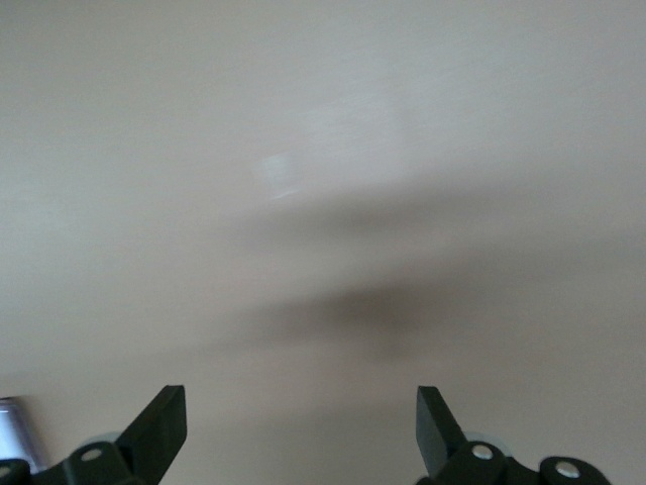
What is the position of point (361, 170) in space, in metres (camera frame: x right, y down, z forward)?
(0.025, -0.054, 0.279)

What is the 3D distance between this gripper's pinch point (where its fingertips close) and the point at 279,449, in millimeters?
212

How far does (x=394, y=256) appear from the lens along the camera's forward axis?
0.290 meters

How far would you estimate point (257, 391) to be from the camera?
0.330 m

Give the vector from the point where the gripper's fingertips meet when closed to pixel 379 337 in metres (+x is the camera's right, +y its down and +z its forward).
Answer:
(0.052, 0.009, 0.141)

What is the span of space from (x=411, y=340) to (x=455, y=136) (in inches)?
6.02

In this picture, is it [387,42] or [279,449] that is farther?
[279,449]

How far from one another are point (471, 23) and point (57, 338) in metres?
0.414

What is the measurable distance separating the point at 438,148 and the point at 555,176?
3.18 inches

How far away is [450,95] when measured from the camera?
260 millimetres

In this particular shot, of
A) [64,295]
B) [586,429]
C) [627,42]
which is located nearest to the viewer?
[627,42]

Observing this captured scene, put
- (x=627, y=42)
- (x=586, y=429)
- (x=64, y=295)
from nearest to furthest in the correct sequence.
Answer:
(x=627, y=42), (x=586, y=429), (x=64, y=295)

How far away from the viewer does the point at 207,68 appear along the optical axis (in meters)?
0.276

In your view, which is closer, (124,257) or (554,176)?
(554,176)

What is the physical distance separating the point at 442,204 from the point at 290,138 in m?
0.118

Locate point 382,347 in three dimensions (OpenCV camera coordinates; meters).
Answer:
(0.044, 0.079, 0.307)

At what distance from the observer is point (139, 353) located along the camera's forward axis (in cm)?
33.7

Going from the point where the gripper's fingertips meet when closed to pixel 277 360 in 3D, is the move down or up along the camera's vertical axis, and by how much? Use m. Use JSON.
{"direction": "down", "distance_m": 0.031}

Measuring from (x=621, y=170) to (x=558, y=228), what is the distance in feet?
0.173

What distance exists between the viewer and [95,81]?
0.289 meters

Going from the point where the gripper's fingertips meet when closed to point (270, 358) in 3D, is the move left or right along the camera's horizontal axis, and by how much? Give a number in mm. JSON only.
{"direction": "left", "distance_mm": 36}

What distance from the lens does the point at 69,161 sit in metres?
0.306

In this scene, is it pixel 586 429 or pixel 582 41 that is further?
pixel 586 429

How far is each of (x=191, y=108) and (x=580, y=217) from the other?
28.6 cm

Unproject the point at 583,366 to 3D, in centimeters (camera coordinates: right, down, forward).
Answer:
(19.2, 8.9, 28.9)

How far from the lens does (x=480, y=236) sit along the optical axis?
27.8cm

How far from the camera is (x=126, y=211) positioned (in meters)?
0.309
